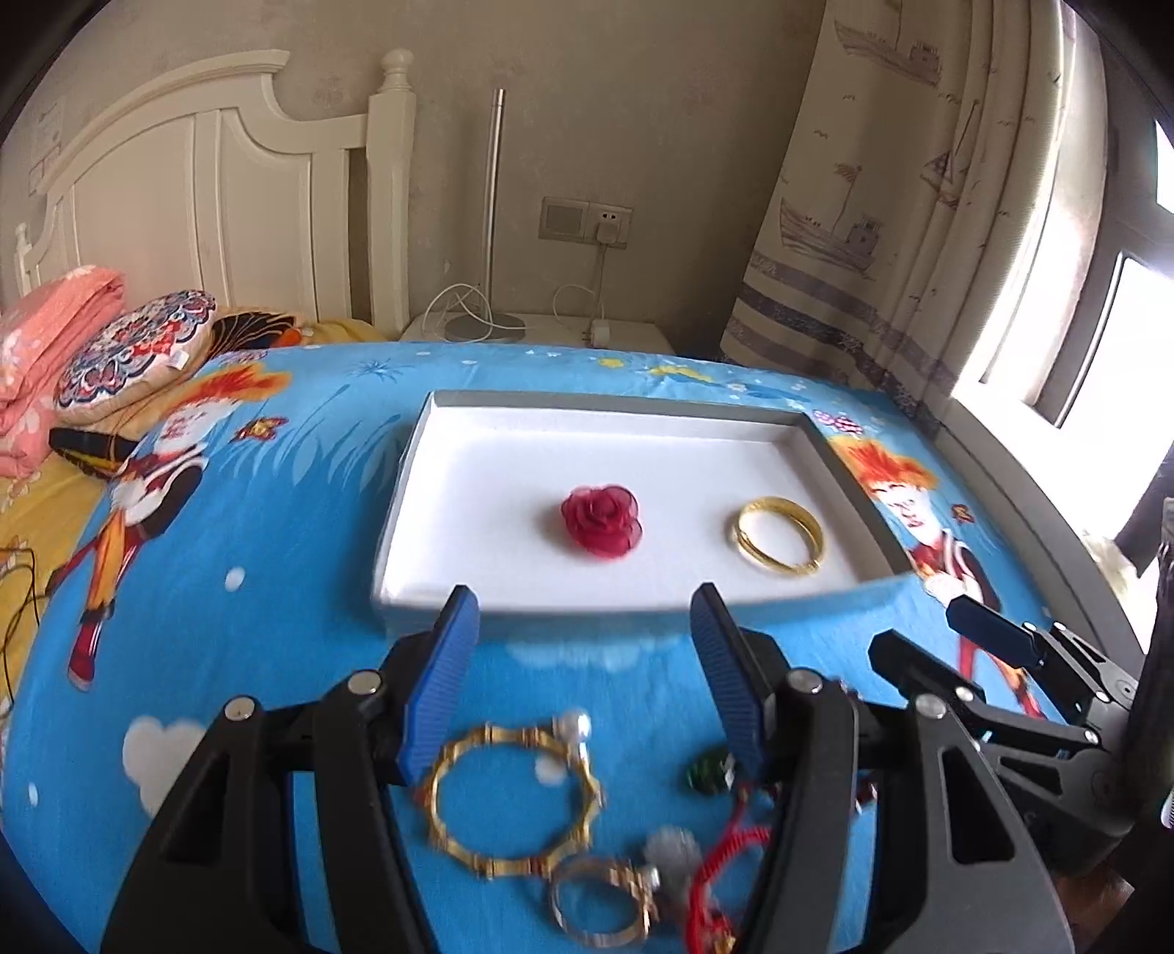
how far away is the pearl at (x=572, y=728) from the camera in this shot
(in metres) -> 0.164 metres
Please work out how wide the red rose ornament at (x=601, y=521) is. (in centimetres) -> 4.0 centimetres
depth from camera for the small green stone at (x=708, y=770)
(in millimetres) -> 157 millimetres
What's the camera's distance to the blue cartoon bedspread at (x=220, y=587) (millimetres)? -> 187 millimetres
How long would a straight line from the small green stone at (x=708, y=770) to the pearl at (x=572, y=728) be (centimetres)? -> 6.1 centimetres
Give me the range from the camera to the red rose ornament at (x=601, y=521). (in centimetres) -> 23.6 centimetres
